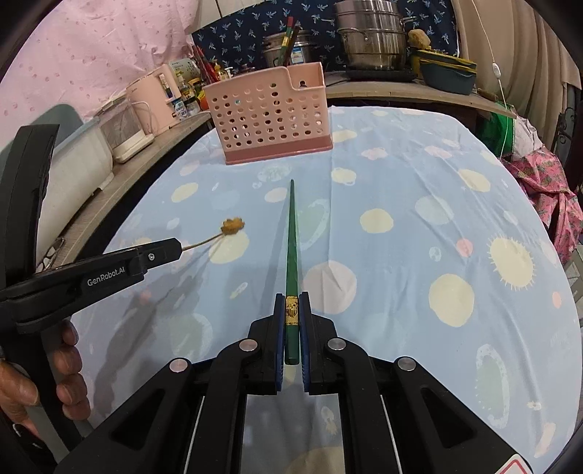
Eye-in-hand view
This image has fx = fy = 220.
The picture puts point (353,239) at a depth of 20.7 centimeters.
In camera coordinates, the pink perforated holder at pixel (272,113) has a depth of 29.4 centimeters.
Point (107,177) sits 42.0 centimeters from the camera.
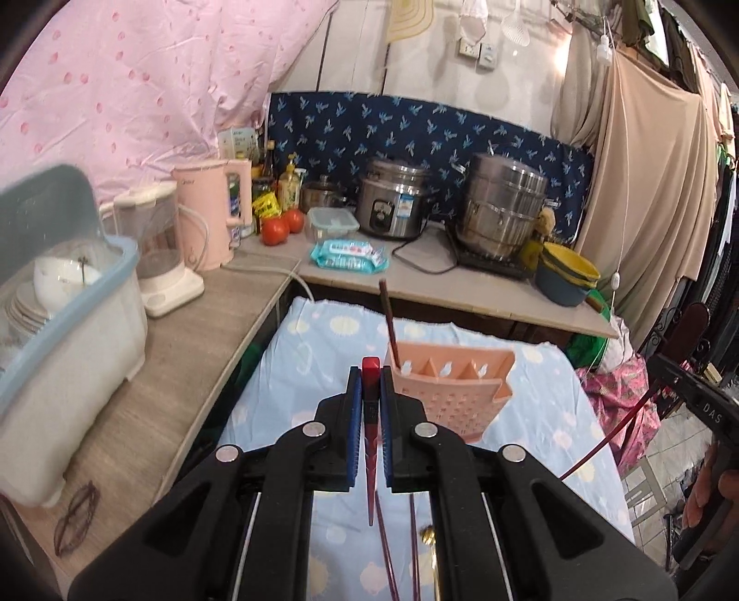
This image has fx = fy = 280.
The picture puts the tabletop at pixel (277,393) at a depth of 40.1 centimeters.
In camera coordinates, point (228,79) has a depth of 64.1 centimeters.
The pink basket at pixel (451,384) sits 29.3 centimeters from the camera.
